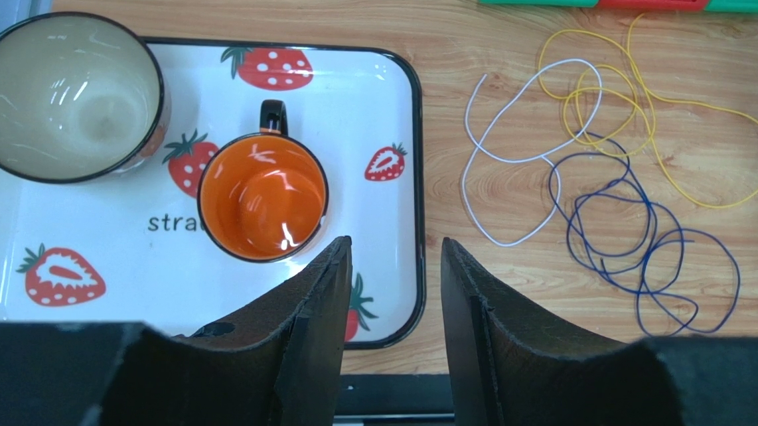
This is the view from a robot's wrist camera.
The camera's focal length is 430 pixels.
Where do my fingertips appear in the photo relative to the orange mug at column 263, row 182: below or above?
below
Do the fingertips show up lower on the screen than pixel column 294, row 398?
no
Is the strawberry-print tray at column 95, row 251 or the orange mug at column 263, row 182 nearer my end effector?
the orange mug
